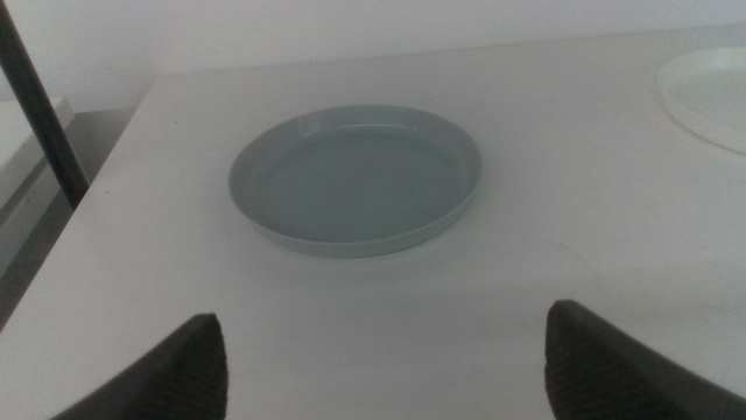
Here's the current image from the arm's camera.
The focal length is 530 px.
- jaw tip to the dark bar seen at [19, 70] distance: 15in
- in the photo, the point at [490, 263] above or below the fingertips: above
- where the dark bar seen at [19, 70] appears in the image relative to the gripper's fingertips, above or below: above
